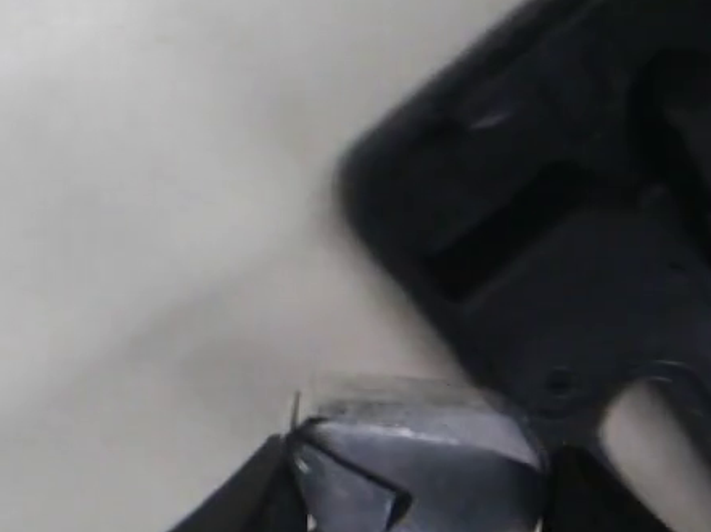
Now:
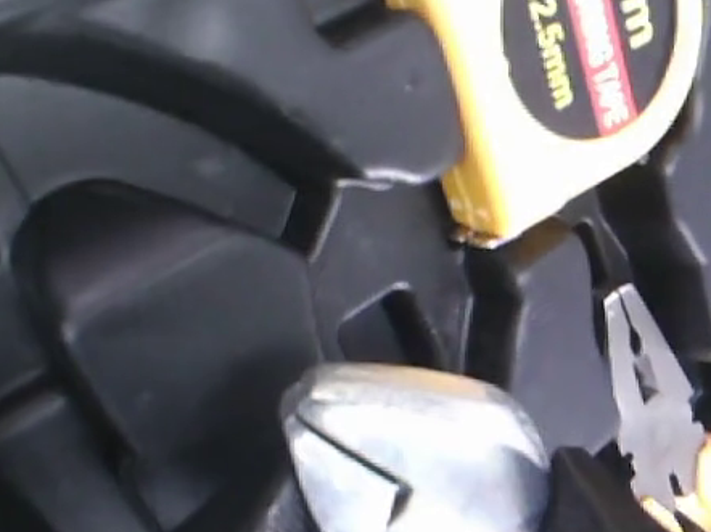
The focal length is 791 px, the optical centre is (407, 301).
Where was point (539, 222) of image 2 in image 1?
out of view
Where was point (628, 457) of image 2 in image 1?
out of view
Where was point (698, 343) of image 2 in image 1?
out of view
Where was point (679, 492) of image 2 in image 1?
out of view
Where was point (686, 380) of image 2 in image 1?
out of view
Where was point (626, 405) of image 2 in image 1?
out of view
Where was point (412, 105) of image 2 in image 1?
out of view
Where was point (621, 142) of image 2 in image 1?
out of view
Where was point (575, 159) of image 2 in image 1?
out of view
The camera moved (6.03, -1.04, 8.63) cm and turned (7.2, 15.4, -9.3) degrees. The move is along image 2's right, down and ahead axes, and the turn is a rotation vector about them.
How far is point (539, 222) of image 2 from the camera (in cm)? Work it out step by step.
Match in image 1: out of view, so can't triangulate
Depth by eye ≈ 14.4 cm
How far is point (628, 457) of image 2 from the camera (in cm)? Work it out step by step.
Match in image 1: out of view, so can't triangulate
Depth by eye ≈ 17.9 cm
